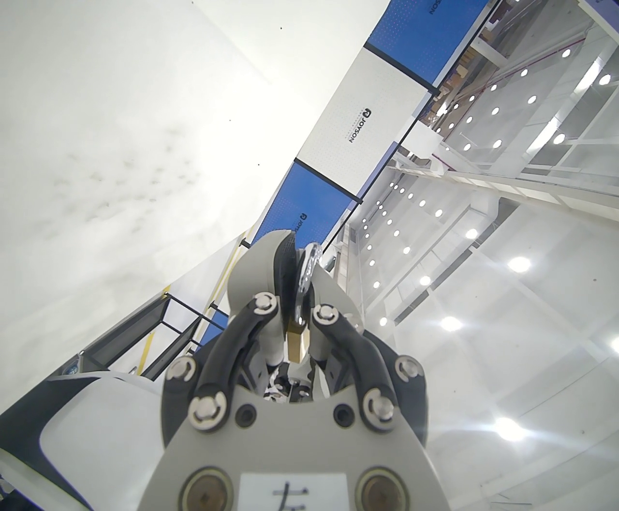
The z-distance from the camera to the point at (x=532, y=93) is 7503 mm.
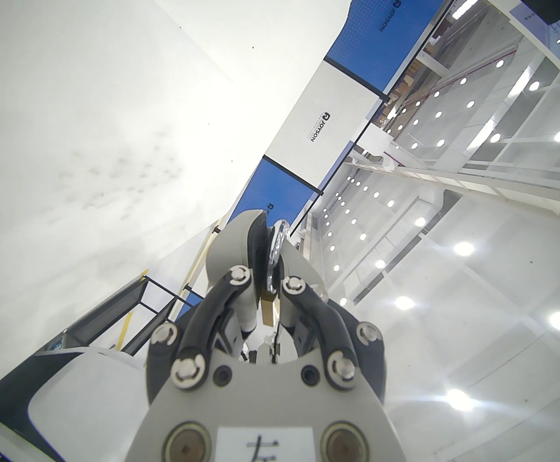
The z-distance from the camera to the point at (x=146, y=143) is 164 mm.
